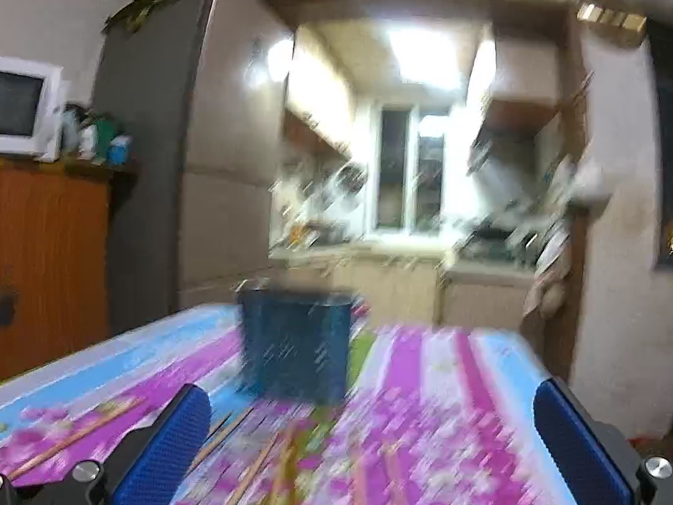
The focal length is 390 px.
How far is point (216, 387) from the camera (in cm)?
49.9
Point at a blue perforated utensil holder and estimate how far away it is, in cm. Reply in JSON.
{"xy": [294, 332], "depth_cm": 45.5}
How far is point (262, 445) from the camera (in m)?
0.372
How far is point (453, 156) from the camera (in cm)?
370.1
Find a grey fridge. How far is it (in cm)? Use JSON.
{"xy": [187, 82], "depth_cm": 99.2}
